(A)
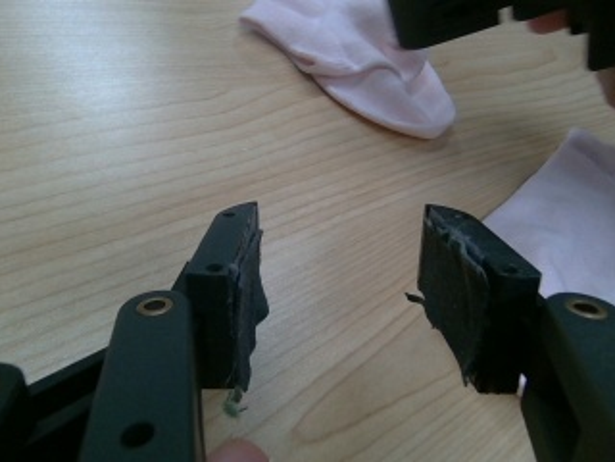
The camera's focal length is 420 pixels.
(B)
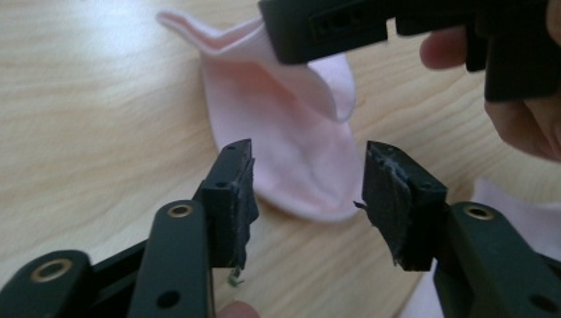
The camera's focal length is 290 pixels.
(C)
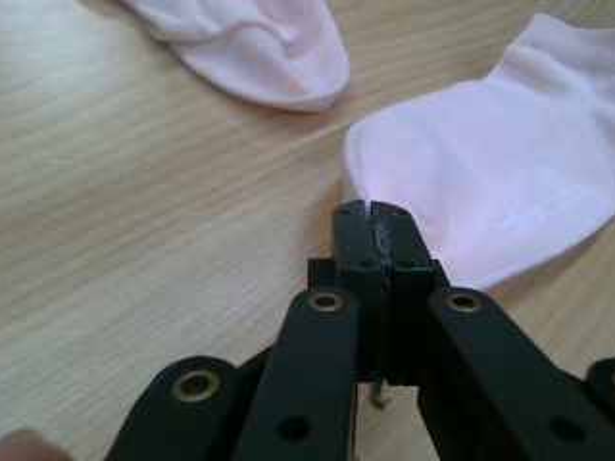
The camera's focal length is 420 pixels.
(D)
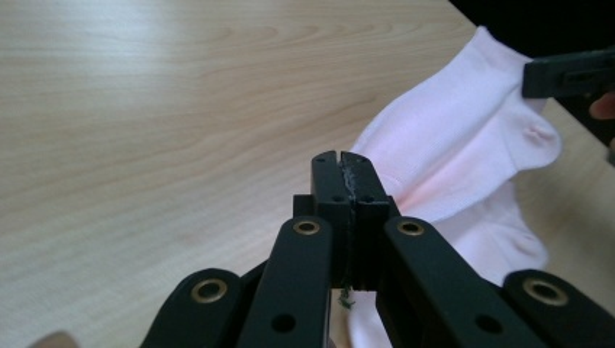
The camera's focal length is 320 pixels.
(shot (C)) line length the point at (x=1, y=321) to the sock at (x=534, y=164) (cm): 17.8
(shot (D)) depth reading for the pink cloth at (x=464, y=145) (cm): 17.4
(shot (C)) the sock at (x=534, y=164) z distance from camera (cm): 15.8
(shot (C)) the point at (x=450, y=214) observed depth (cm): 13.5
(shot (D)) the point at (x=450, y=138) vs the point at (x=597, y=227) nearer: point at (x=450, y=138)
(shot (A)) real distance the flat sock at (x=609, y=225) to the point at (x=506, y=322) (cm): 15.6
